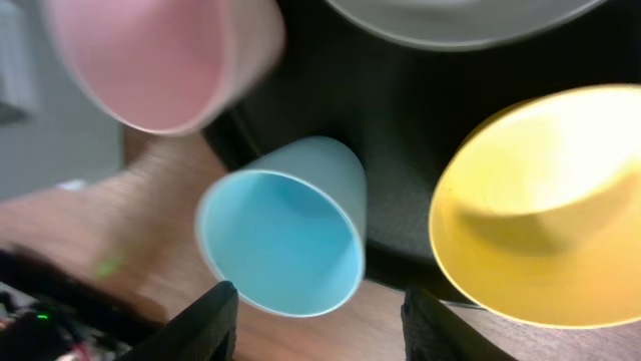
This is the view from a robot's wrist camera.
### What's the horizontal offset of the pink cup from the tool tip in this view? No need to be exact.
7 cm left

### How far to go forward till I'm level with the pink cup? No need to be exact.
9 cm

